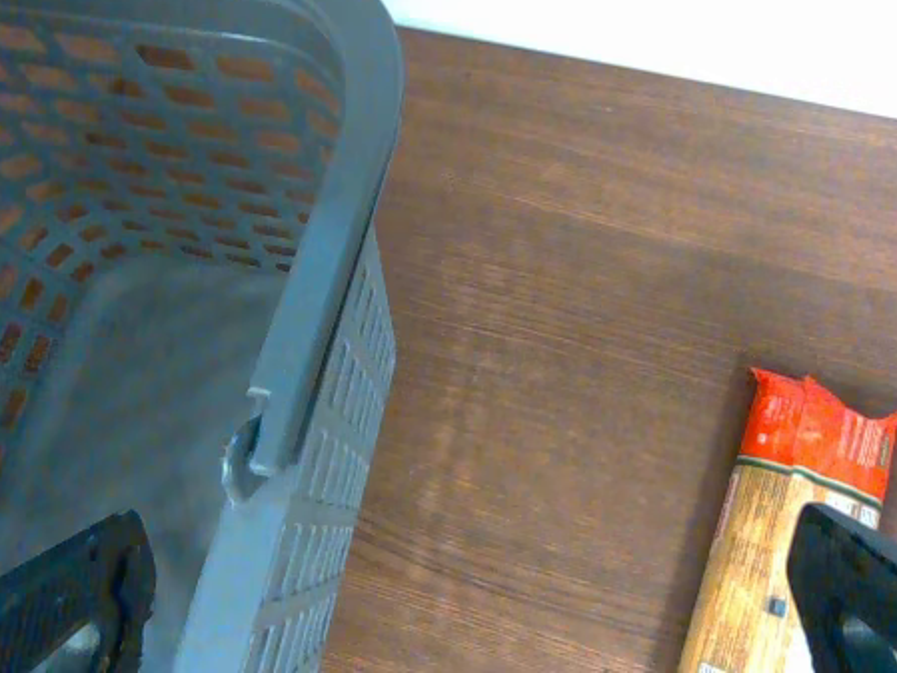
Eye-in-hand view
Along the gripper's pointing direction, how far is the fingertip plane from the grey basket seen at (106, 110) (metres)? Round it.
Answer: roughly 0.25 metres
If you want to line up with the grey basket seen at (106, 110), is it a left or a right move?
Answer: left
